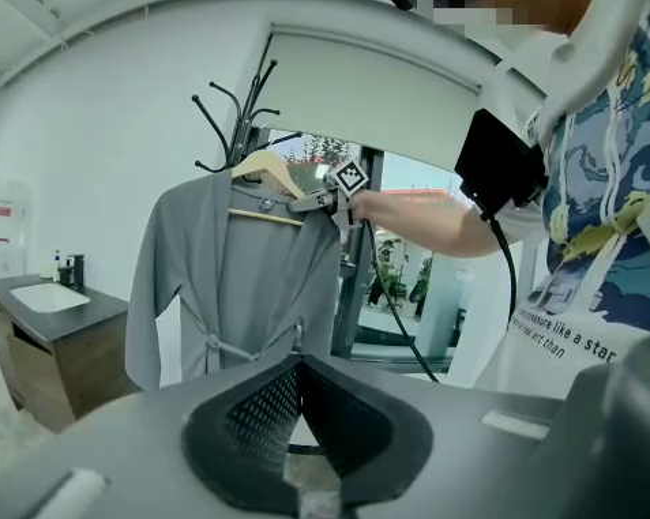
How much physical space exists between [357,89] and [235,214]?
111.6cm

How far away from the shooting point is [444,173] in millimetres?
1210

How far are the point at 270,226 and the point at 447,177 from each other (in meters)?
1.277

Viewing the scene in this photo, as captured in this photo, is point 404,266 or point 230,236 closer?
point 230,236

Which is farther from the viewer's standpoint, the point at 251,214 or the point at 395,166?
the point at 395,166

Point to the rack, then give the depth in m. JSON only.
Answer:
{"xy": [240, 130], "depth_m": 0.573}

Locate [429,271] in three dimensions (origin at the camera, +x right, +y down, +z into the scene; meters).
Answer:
(0.710, 0.082, 1.333)

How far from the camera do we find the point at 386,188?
1.146 m

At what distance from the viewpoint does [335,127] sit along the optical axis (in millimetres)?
990

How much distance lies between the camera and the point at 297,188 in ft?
1.574

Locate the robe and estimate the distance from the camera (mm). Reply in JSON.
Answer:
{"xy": [226, 278], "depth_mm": 452}

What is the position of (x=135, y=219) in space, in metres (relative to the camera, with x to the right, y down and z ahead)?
(-0.877, -0.188, 0.721)

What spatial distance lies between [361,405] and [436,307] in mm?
1562

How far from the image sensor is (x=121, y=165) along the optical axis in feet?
2.274

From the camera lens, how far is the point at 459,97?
3.568 ft

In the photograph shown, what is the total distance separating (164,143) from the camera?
28.68 inches

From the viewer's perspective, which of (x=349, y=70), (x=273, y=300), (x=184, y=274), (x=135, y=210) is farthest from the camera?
(x=349, y=70)

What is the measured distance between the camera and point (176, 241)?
1.251 ft

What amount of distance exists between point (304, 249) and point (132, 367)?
498mm
